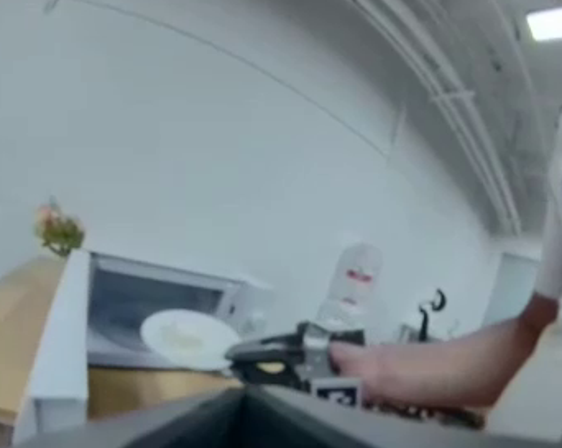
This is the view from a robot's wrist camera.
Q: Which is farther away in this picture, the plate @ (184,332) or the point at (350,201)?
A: point at (350,201)
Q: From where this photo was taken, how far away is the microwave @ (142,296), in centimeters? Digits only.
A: 64.2
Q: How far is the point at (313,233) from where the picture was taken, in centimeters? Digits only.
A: 168.7
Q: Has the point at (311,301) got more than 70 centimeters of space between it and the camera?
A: yes
